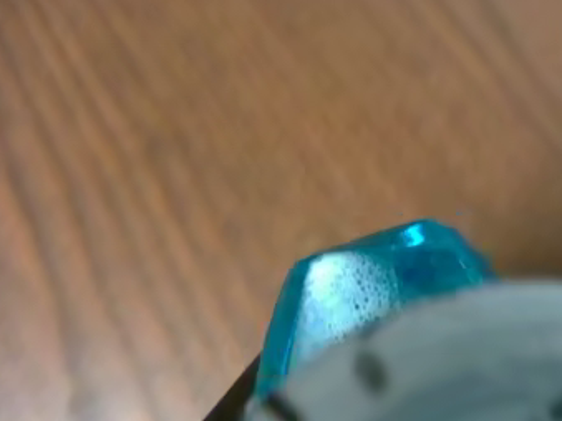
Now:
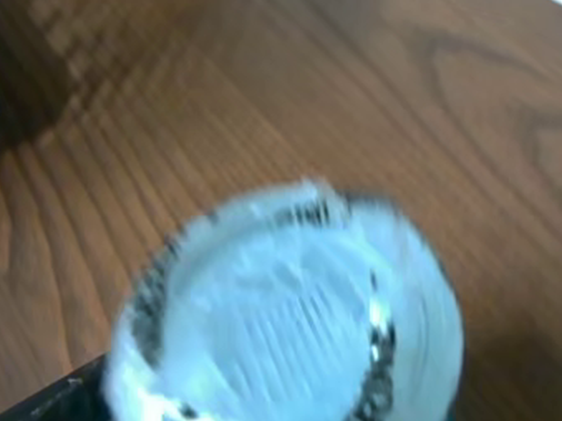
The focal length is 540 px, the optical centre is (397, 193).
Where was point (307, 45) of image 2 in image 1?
out of view
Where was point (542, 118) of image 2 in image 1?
out of view
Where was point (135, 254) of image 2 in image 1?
[29, 64]
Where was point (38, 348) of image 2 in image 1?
out of view
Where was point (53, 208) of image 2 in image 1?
out of view
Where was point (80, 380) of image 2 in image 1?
on the gripper
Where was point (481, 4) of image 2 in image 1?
out of view
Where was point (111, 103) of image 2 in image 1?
out of view
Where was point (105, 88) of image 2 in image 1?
out of view
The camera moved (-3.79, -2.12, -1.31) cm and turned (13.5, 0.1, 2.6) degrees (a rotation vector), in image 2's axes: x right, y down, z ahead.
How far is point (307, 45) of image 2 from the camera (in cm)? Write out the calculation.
Match in image 1: out of view, so can't triangulate
Depth ≈ 33.1 cm
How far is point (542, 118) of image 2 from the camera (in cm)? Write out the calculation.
Match in image 1: out of view, so can't triangulate
Depth ≈ 30.1 cm
